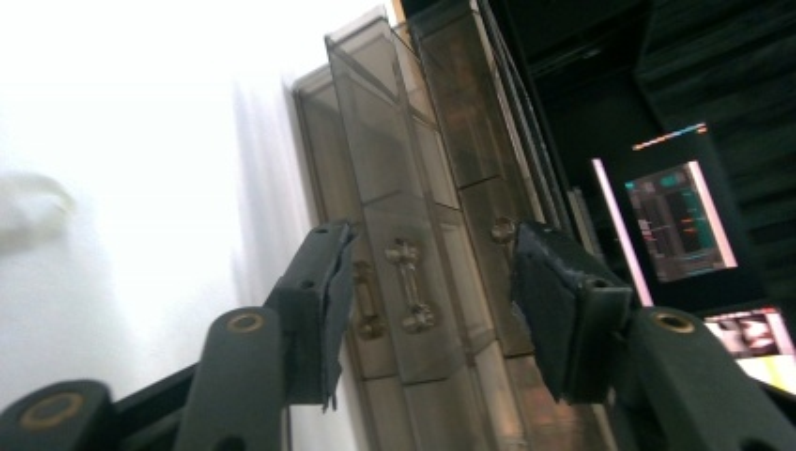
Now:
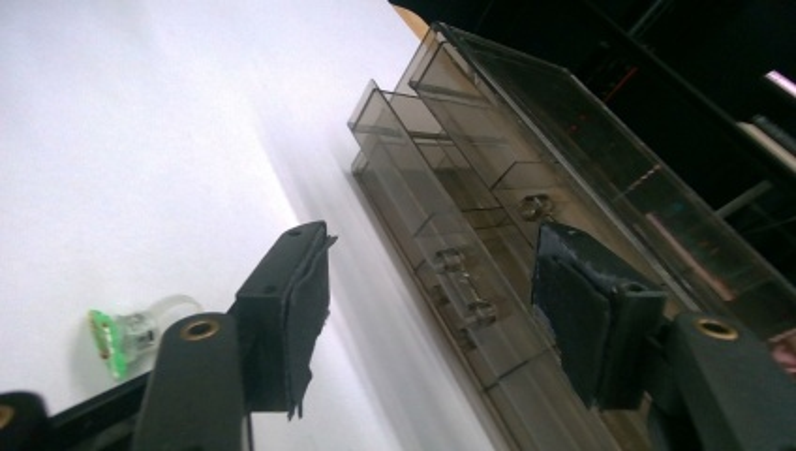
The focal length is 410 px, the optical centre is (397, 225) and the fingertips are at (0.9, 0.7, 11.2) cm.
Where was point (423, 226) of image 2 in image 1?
[380, 198]
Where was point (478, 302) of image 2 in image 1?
[421, 306]
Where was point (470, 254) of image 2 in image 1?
[421, 248]
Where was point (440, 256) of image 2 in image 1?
[398, 243]
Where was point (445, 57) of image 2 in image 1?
[469, 27]
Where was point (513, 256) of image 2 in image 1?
[451, 262]
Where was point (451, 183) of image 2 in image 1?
[416, 162]
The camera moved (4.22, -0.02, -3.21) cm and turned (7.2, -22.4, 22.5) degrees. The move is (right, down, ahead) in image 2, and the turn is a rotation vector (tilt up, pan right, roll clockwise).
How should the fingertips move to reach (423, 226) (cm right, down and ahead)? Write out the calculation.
In image 1: (380, 198)
Lens distortion: small
Without the rotation = (380, 198) rotated by (-7.2, 22.4, -22.5) degrees = (543, 225)
Disparity in x = 543 - 423 = 120 px
Pixels from centre = 543 - 397 = 146 px
Depth = (focal length * move right - pixels from centre * move ahead) / disparity = (410 * 4.22 - 146 * (-3.21)) / 120 = (1730.2 - (-468.66)) / 120 = 2198.86 / 120 = 18.3 cm
Right of the camera = (x - centre x) * depth / focal length = (423 - 397) * 18.3 / 410 = 1.2 cm
Down from the camera = (y - centre y) * depth / focal length = (226 - 225) * 18.3 / 410 = 0.0 cm
Offset = (right, down, depth) - fingertips = (1.2, 0.0, 18.3) - (0.9, 0.7, 11.2) = (0.3, -0.7, 7.1) cm
If I closed now, would that point be between the fingertips? no
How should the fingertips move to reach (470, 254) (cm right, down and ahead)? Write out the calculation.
In image 1: (421, 248)
Lens distortion: small
Without the rotation = (421, 248) rotated by (-7.2, 22.4, -22.5) degrees = (611, 259)
Disparity in x = 611 - 470 = 141 px
Pixels from centre = 611 - 397 = 214 px
Depth = (focal length * move right - pixels from centre * move ahead) / disparity = (410 * 4.22 - 214 * (-3.21)) / 141 = (1730.2 - (-686.94)) / 141 = 2417.14 / 141 = 17.1 cm
Right of the camera = (x - centre x) * depth / focal length = (470 - 397) * 17.1 / 410 = 3.0 cm
Down from the camera = (y - centre y) * depth / focal length = (254 - 225) * 17.1 / 410 = 1.2 cm
Offset = (right, down, depth) - fingertips = (3.0, 1.2, 17.1) - (0.9, 0.7, 11.2) = (2.1, 0.5, 5.9) cm
If I closed now, would that point be between the fingertips? no
